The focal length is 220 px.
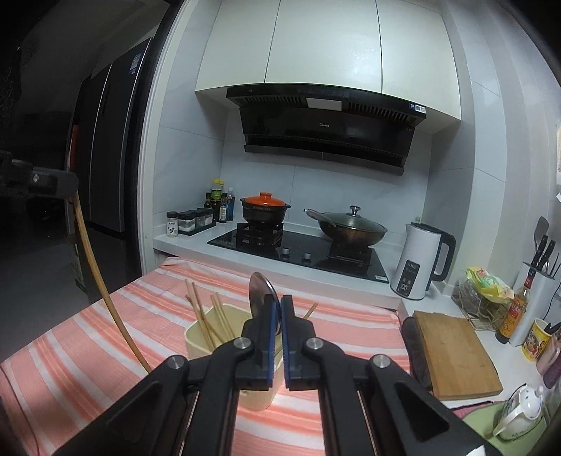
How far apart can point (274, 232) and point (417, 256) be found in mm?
656

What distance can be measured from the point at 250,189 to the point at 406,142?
37.01 inches

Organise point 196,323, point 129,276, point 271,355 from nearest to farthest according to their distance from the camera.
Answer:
point 271,355 < point 196,323 < point 129,276

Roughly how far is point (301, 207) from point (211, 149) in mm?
644

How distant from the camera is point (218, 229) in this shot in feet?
3.67

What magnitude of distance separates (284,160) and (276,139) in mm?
162

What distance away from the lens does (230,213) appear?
131.8 centimetres

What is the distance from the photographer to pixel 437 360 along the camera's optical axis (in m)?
0.32

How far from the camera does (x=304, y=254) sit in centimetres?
85.0

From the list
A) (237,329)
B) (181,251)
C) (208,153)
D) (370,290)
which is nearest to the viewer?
(237,329)

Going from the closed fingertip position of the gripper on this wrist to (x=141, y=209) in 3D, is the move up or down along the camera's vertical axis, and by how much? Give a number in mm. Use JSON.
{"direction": "up", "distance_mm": 175}

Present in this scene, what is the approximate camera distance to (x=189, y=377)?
0.206 feet

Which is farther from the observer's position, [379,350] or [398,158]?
[398,158]

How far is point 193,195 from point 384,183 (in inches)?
41.96

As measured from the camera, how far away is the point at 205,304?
23.06 inches

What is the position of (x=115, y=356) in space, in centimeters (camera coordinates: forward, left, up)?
(32.1, 35.2, -24.9)

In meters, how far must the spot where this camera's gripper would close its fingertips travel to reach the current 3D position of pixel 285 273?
0.61

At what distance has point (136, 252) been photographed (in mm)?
843

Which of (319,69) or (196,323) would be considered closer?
(196,323)

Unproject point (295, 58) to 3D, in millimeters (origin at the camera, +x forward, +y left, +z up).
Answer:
(685, -80, 809)

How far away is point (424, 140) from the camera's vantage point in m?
0.93

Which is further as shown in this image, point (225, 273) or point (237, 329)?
point (225, 273)

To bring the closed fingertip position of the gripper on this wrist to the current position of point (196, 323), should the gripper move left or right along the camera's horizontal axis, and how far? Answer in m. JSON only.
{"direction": "left", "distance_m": 0.142}

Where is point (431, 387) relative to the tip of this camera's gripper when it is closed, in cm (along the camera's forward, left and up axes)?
(13.8, -30.3, -24.7)

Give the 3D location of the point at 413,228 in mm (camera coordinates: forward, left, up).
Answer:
(604, -449, 46)

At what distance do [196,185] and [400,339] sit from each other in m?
1.17

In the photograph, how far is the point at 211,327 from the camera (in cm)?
35.9
